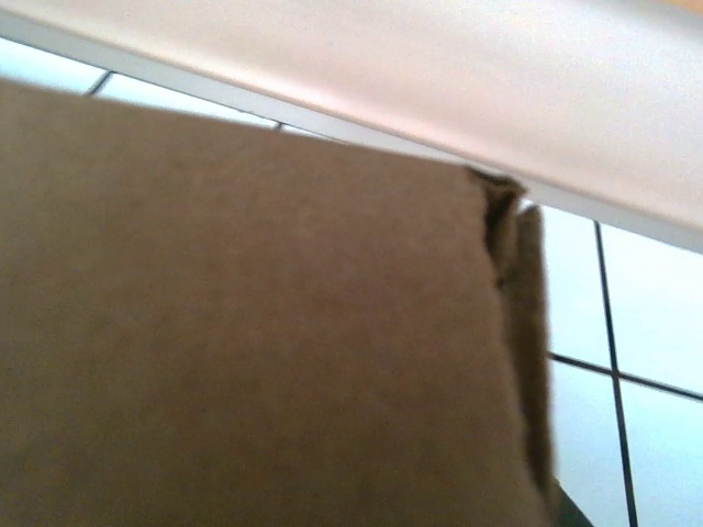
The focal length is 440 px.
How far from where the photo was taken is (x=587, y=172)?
27.6 centimetres

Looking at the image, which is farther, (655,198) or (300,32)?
(655,198)

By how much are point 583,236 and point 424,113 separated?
0.121 metres

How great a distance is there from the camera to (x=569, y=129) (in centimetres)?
25.7

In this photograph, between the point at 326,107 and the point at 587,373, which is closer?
the point at 587,373

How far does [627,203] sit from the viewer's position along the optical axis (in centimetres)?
28.0

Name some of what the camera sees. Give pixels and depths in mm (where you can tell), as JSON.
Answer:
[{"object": "paper box", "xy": [253, 351]}, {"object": "wall", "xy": [439, 88], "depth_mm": 252}]

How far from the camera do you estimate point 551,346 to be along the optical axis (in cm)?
21.4

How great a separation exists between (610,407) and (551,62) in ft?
0.587

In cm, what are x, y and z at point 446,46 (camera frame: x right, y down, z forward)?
(5.2, -12.0, 23.3)

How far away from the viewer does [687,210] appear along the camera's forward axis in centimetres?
28.2

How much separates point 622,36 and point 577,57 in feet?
0.067

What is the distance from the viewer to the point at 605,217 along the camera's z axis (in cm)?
26.9

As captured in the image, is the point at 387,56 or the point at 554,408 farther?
the point at 387,56

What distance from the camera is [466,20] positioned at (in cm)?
22.0

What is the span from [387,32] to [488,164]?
100 mm

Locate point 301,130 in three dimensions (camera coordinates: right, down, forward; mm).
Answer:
(-29, -80, 250)

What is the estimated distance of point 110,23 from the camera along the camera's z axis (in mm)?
253
